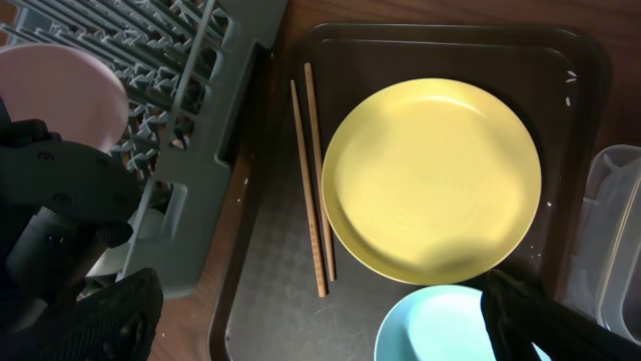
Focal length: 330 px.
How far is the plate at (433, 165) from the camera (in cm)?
28.5
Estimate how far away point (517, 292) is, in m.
0.080
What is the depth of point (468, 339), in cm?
26.9
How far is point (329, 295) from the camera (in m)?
0.324
